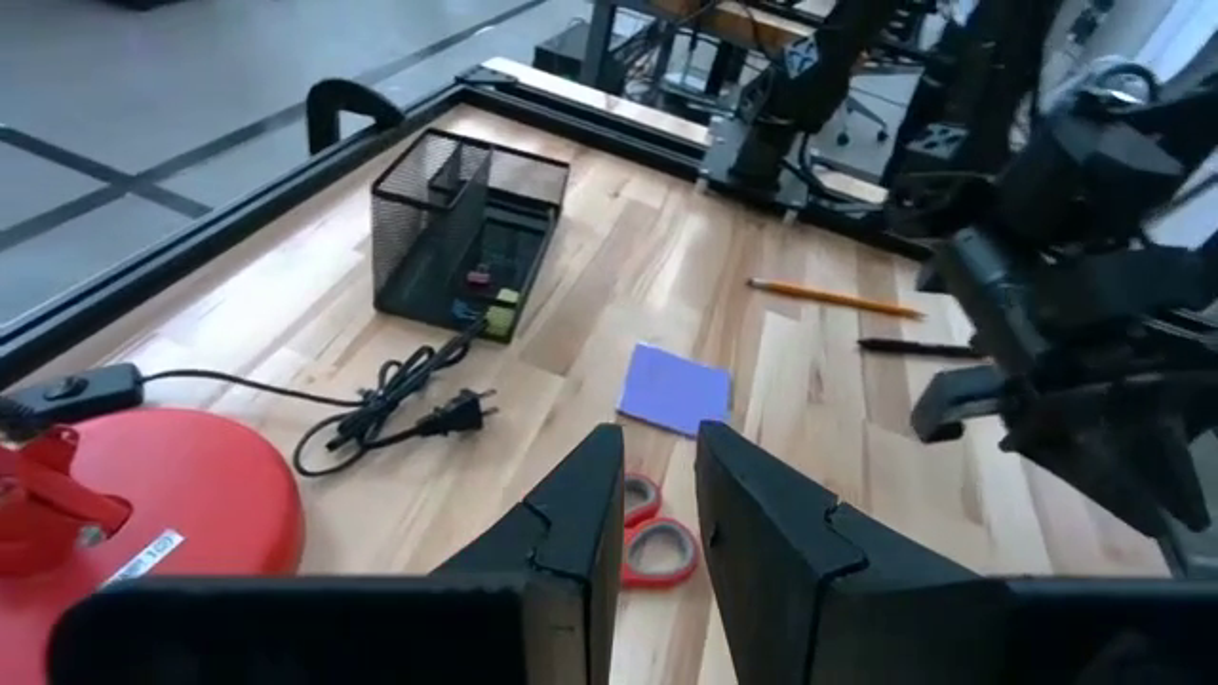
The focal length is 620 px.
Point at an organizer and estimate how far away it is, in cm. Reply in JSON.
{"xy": [467, 196], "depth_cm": 42.5}
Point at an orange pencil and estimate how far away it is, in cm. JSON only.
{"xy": [771, 286], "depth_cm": 58.5}
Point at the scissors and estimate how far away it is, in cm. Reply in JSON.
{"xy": [644, 526], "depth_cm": 35.0}
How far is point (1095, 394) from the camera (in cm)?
28.9
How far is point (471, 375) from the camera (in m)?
0.42
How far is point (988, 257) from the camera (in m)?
0.33
